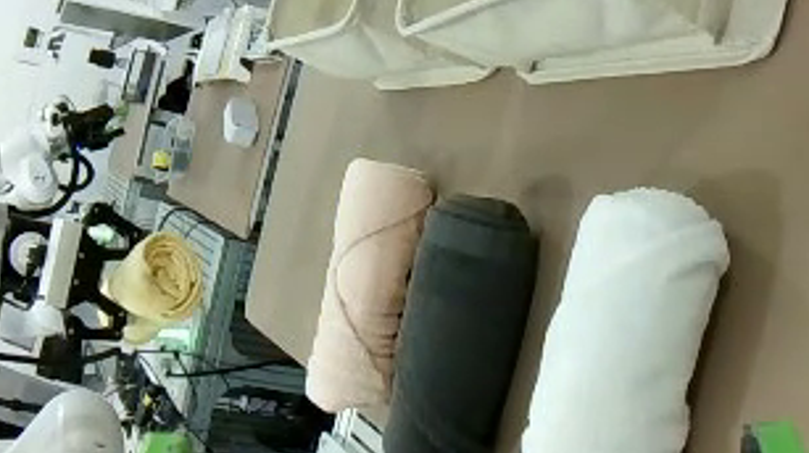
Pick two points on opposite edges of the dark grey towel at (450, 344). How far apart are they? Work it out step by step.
True size ≈ 7.9 cm
Opposite edges: (402, 334), (515, 358)
Size in the image = sqrt((515 - 402)^2 + (358 - 334)^2) = 116 px
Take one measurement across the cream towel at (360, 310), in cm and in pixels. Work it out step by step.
True size ≈ 21.2 cm
Opposite edges: (338, 409), (393, 168)
Size in the image = sqrt((393 - 338)^2 + (409 - 168)^2) = 247 px
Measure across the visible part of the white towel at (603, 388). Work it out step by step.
True size ≈ 8.0 cm
Opposite edges: (537, 373), (686, 407)
Size in the image = sqrt((686 - 537)^2 + (407 - 373)^2) = 153 px
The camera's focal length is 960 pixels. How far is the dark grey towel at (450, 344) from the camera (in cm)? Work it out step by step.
Distance = focal length * true size / size in the image = 960 * 7.9 / 116 = 65.4 cm
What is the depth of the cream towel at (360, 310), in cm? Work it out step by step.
Distance = focal length * true size / size in the image = 960 * 21.2 / 247 = 82.4 cm
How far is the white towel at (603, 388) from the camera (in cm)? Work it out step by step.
Distance = focal length * true size / size in the image = 960 * 8.0 / 153 = 50.2 cm
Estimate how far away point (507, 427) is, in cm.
65.8
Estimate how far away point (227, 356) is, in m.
2.11
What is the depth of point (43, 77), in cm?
470.1
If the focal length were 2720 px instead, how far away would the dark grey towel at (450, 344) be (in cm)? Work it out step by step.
Distance = focal length * true size / size in the image = 2720 * 7.9 / 116 = 185.2 cm
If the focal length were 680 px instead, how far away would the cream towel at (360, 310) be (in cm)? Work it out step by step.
Distance = focal length * true size / size in the image = 680 * 21.2 / 247 = 58.4 cm
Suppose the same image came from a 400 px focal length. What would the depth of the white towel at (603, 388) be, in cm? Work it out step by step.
Distance = focal length * true size / size in the image = 400 * 8.0 / 153 = 20.9 cm
